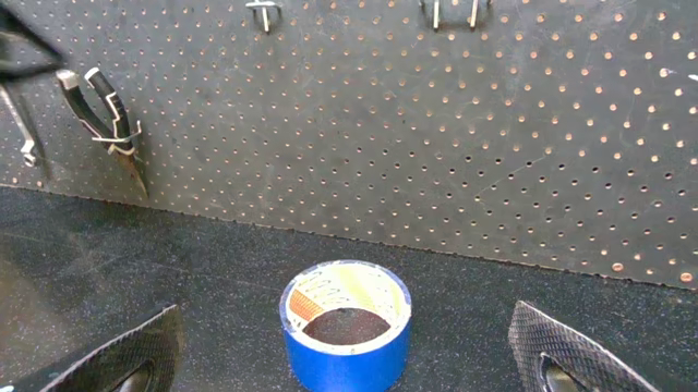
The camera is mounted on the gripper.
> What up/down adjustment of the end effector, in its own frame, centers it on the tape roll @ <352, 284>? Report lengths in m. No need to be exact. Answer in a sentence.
The gripper should go 0.13 metres down.
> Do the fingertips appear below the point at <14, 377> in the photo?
No.
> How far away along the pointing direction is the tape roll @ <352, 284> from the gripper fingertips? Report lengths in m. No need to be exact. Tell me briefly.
The tape roll: 0.15 metres.
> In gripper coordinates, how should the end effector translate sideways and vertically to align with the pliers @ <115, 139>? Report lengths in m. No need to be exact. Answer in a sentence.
Move 0.27 metres left and 0.06 metres down.
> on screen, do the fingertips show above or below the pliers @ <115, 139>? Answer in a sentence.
In the 2D image, the fingertips are below the pliers @ <115, 139>.
